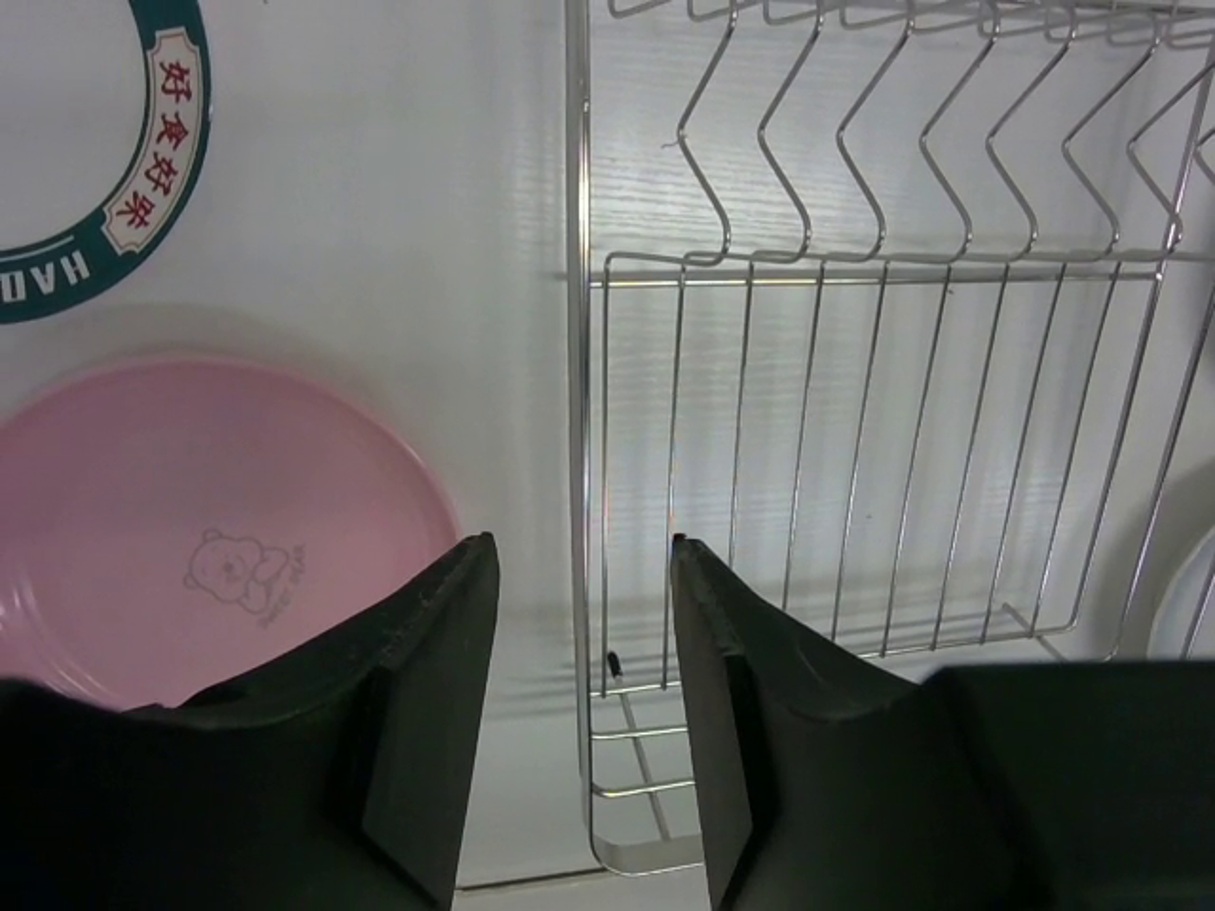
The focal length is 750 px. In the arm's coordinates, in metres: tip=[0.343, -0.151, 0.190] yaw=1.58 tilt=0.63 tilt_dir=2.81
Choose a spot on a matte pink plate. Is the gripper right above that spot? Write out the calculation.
Matte pink plate: pixel (204, 511)
Going straight down, the gripper lands at: (497, 385)
Error right in the image ≈ -0.123 m
Error up in the image ≈ -0.047 m
Image right, in the arm's axes = (cos(yaw), sin(yaw)) = (cos(1.58), sin(1.58)) = (-0.009, 1.000)
Image up, in the arm's axes = (-sin(yaw), cos(yaw)) = (-1.000, -0.009)
Move = error right * image right + error up * image up = -0.123 * (-0.009, 1.000) + (-0.047) * (-1.000, -0.009) = (0.048, -0.123) m
New position = tip + move = (0.343, -0.151) + (0.048, -0.123) = (0.391, -0.274) m
Distance to move = sqrt(0.048^2 + (-0.123)^2) = 0.132 m
Lined up (within 0.02 m)? 0.132 >= 0.02, so no
